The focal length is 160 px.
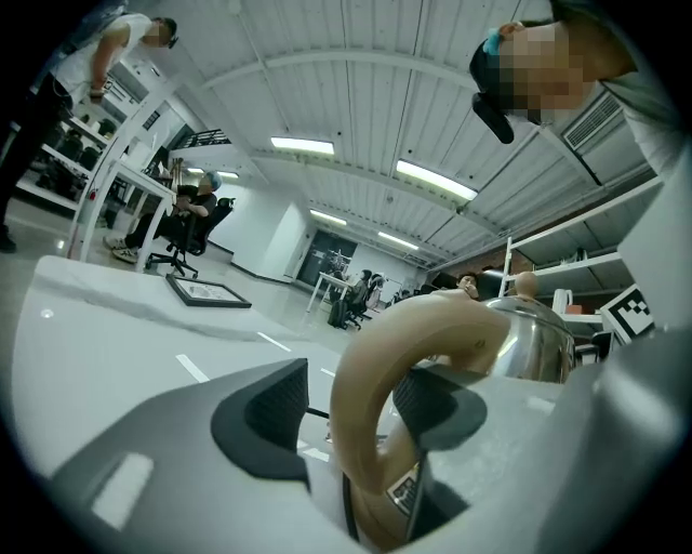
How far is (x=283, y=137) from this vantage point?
80.04 inches

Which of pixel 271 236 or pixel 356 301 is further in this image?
pixel 271 236

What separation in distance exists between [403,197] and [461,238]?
5.839ft

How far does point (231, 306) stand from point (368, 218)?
4665 mm

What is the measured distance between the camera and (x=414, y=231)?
4168 millimetres

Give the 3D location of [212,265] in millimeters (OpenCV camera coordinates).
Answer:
(-2706, -266, 2720)

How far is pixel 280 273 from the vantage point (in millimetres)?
4934

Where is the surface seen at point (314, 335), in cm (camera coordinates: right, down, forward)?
(-38.2, 64.5, 177.0)

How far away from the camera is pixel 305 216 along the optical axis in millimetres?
4941

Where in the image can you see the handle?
[400, 357]

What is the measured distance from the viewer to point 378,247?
15.489ft

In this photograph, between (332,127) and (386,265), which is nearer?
(332,127)

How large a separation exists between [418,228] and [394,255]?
1102 mm

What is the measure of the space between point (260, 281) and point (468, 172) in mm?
4550

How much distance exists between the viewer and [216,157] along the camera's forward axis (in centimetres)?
345.6

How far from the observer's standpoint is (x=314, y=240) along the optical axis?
16.252ft

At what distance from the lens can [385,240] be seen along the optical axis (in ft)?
15.273

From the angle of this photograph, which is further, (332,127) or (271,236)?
(271,236)
